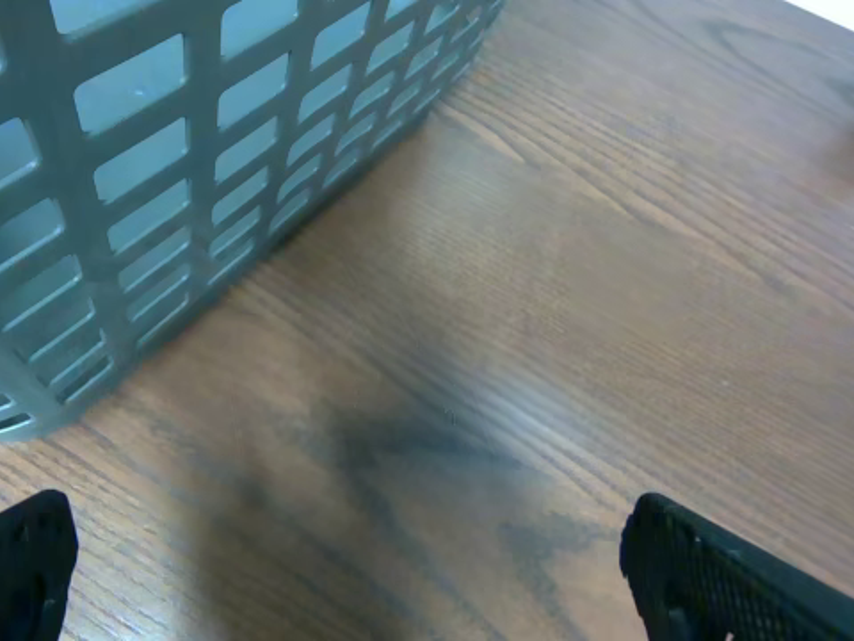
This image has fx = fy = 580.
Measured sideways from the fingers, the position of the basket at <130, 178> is 52 mm left.
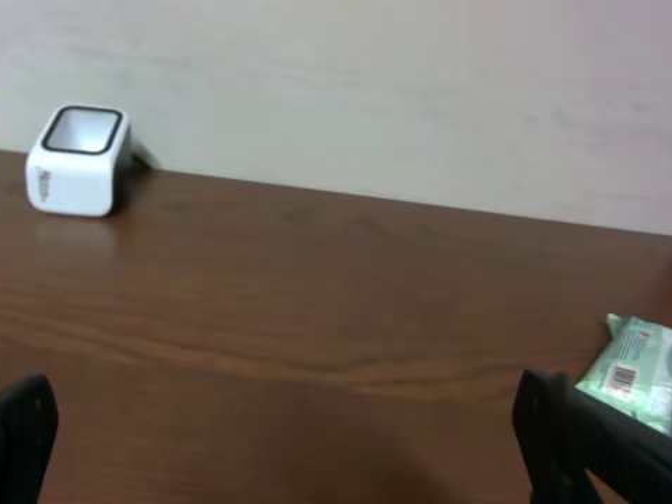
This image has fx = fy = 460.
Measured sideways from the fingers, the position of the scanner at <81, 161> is 195 mm left.
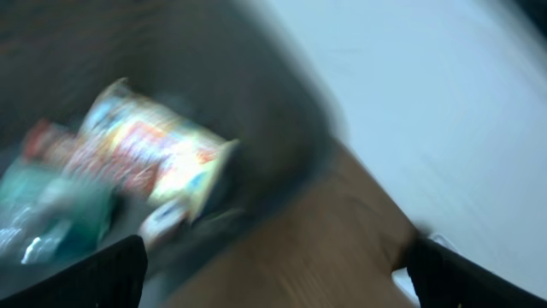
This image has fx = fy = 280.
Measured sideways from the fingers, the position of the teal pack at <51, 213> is 276 mm left.
